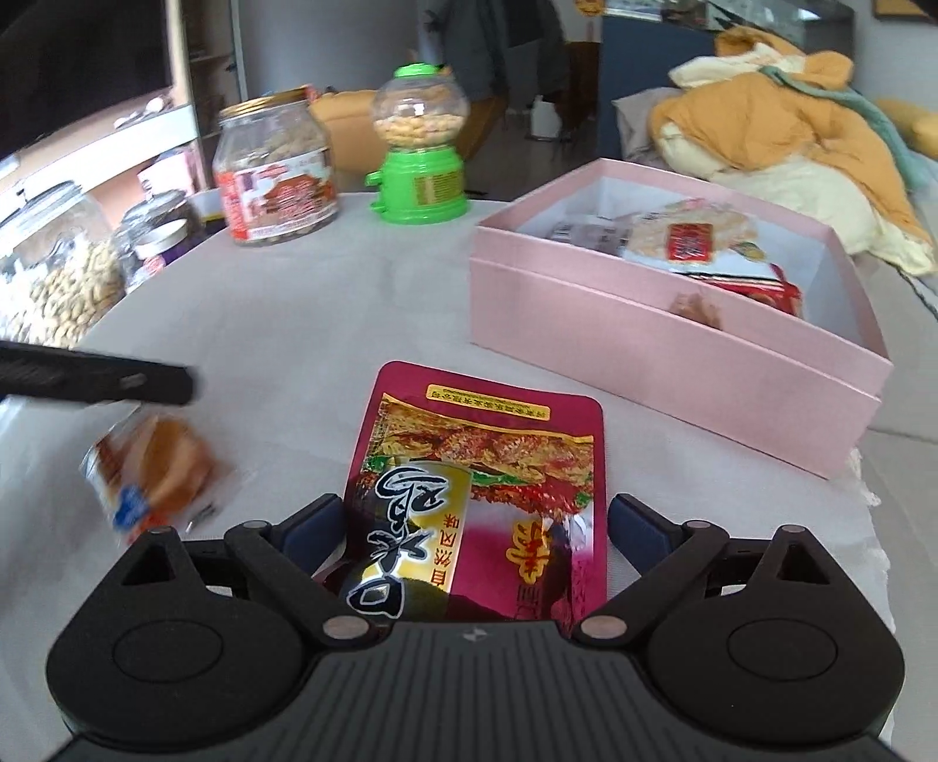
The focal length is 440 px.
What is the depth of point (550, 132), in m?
2.96
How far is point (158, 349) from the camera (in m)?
0.24
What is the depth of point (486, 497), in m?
0.13
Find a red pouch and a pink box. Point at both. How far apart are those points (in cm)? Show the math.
Red pouch: at (476, 490), depth ~ 12.8 cm
Pink box: at (789, 387), depth ~ 14.0 cm
Difference in the image plane ~ 12.8 cm
Depth difference = 14.0 - 12.8 = 1.2 cm
Total distance = sqrt(difference in the image plane**2 + depth difference**2) = sqrt(12.8**2 + 1.2**2) = 12.9 cm
